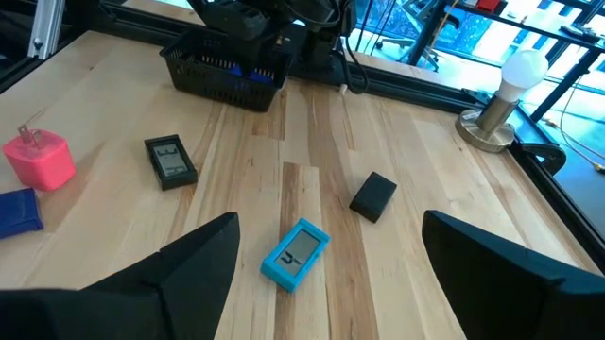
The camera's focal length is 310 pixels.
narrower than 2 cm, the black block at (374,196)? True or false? false
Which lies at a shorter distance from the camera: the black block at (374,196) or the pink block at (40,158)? the pink block
